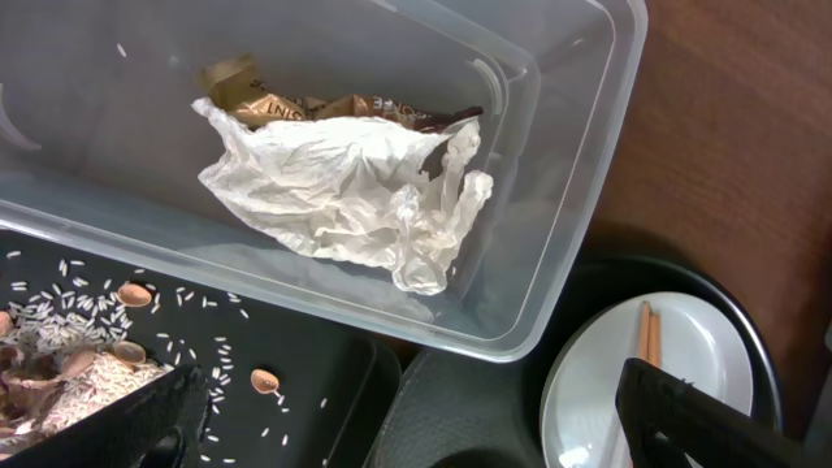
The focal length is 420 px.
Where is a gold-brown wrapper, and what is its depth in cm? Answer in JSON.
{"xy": [325, 107], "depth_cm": 23.5}
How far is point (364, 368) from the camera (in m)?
0.29
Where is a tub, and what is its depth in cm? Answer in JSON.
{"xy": [571, 195], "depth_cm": 20.2}
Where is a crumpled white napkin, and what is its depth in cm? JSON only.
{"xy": [339, 195], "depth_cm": 24.5}
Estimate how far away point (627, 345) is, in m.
0.33
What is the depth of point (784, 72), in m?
0.35
